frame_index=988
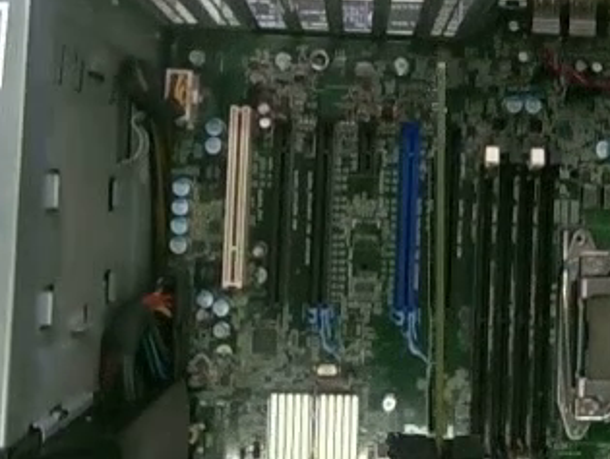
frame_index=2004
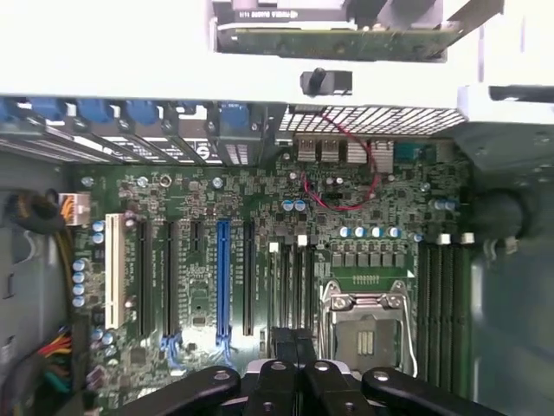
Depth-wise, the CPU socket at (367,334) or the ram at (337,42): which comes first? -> ram
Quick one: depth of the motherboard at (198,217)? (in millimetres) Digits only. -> 272
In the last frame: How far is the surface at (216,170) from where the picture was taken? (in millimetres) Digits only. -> 273
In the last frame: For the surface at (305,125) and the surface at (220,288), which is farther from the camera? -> surface at (220,288)
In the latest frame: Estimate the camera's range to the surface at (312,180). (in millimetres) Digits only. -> 277
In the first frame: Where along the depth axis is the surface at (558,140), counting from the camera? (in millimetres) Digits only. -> 368
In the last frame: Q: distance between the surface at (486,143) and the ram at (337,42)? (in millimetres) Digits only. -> 116
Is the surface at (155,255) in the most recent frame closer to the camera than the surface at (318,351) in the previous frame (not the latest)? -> Yes.
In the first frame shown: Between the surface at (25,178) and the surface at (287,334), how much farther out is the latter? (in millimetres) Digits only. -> 136
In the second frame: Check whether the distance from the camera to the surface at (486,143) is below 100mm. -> No.
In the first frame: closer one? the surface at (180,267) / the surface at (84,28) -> surface at (84,28)
